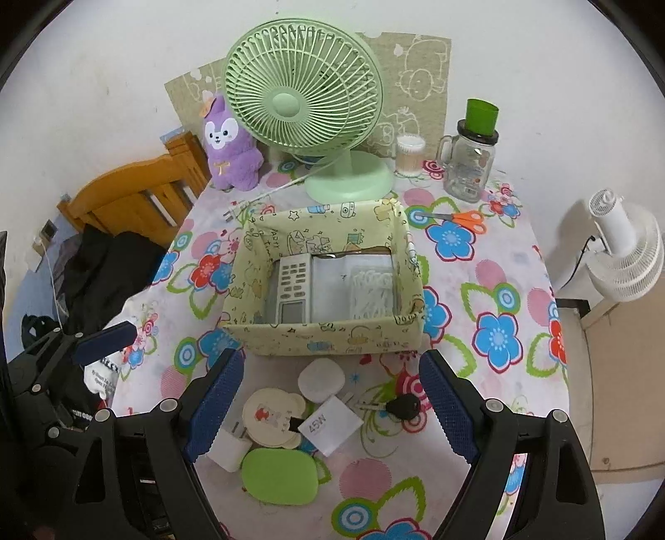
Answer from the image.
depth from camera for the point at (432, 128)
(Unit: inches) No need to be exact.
17 in
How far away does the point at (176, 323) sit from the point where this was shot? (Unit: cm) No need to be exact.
36 cm
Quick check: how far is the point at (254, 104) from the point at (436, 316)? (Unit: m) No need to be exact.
0.36 m
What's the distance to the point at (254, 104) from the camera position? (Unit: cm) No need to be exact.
25 cm
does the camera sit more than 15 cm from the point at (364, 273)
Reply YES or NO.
YES
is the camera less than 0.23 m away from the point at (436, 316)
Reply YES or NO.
NO
